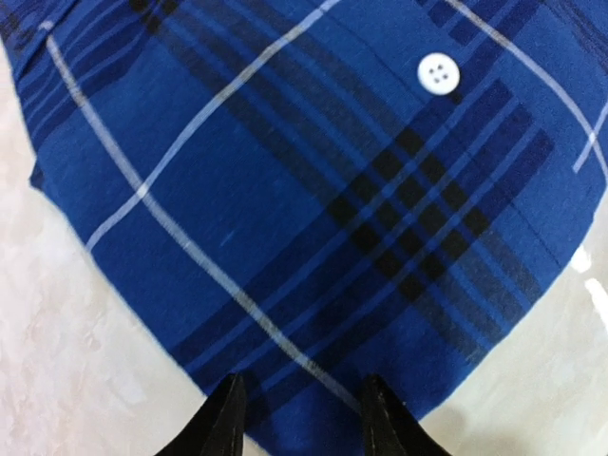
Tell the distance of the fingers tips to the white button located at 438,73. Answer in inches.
Around 4.1 inches
